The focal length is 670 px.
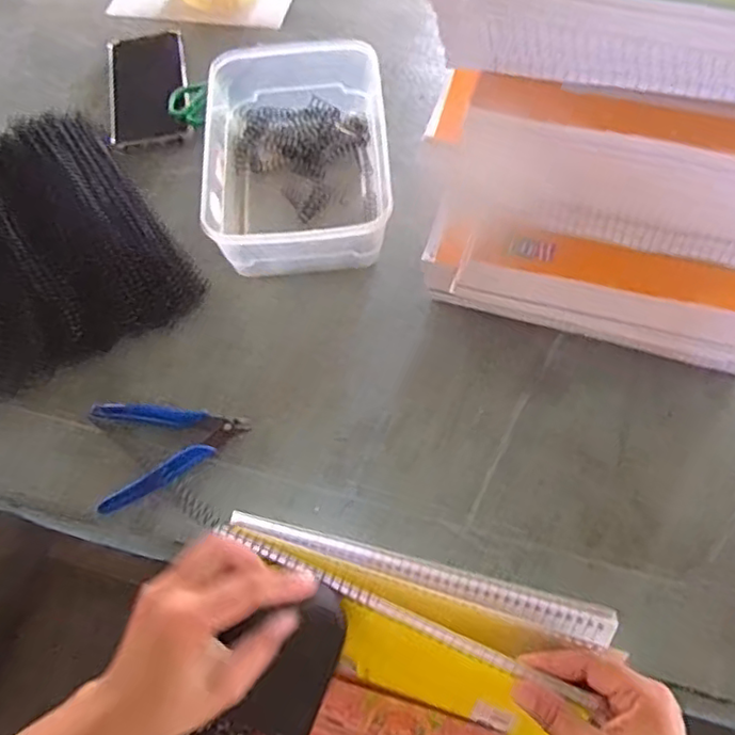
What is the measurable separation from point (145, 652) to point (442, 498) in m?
0.229

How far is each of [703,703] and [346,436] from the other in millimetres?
298

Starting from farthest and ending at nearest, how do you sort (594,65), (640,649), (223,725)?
(223,725) > (640,649) > (594,65)

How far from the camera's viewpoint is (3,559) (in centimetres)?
142.3

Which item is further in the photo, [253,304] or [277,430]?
[253,304]

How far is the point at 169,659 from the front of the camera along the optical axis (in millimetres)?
343

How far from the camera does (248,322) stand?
57.1 cm

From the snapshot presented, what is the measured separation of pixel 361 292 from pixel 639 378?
0.783 feet

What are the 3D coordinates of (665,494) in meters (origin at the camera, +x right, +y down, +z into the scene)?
(0.214, 0.091, 0.476)

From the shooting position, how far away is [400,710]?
1.549 feet

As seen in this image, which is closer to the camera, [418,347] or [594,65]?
[594,65]

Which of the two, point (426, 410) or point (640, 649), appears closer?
point (640, 649)

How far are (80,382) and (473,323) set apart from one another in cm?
33.3

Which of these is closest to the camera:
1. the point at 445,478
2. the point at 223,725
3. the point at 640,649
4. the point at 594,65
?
the point at 594,65

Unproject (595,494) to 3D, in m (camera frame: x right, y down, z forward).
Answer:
(0.165, 0.092, 0.479)

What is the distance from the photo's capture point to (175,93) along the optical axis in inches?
27.56

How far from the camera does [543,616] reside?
40.8 cm

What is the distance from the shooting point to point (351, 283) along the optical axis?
592 mm

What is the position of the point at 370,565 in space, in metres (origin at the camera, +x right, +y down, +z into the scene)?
(0.002, 0.128, 0.429)

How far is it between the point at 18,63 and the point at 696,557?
0.897 meters

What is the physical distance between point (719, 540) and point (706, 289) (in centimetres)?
17.4

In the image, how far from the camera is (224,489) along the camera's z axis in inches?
19.99

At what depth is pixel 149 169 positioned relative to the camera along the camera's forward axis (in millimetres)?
670
